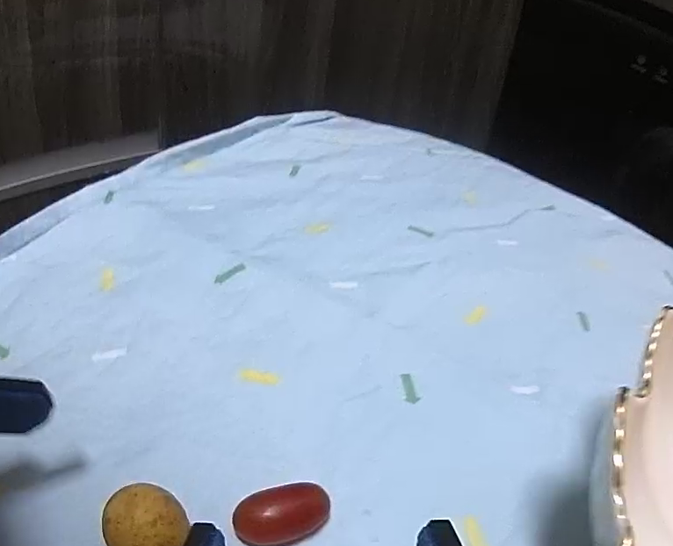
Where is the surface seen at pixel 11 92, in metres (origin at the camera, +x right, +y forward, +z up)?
(-0.283, 0.407, 0.179)

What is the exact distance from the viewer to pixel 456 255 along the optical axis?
0.952ft

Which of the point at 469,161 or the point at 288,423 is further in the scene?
the point at 469,161

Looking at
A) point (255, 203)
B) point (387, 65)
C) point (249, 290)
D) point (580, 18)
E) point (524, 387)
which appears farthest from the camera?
point (387, 65)

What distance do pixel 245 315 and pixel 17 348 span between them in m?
0.100

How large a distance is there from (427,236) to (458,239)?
19 millimetres

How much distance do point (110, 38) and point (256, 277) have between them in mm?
331

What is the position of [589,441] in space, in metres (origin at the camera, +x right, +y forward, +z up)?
(0.105, 0.197, -0.064)

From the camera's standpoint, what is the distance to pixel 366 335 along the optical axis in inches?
9.01

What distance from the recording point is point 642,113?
18.42 inches

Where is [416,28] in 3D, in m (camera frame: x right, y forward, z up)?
(0.092, 0.581, 0.289)

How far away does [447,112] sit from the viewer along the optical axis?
0.680m

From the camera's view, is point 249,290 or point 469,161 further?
point 469,161

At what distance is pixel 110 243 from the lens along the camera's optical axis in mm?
258

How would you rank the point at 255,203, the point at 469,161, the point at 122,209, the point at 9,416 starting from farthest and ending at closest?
the point at 469,161, the point at 255,203, the point at 122,209, the point at 9,416

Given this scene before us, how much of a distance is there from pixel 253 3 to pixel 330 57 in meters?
0.110

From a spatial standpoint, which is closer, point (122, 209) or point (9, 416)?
point (9, 416)

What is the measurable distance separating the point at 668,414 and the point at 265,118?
1.097 feet

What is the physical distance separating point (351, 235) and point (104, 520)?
0.644 feet

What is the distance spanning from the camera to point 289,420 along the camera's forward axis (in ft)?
0.616

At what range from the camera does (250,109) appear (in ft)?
1.803

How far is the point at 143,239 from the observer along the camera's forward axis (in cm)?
26.3

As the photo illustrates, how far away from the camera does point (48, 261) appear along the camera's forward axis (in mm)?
243
